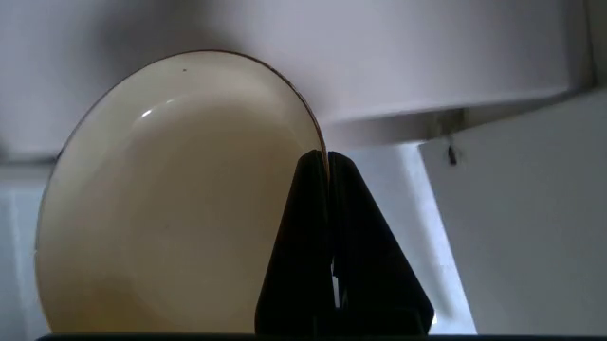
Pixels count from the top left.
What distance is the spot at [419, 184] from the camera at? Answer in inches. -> Maybe 24.7 inches.
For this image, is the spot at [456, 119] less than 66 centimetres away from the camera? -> yes
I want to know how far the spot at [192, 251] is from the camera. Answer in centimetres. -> It's 16.0 centimetres away.
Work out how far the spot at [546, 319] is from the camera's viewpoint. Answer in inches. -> I'd say 11.8 inches.
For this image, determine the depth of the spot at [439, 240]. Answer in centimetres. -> Roughly 62.0 centimetres from the viewpoint.
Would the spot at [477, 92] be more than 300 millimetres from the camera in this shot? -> no
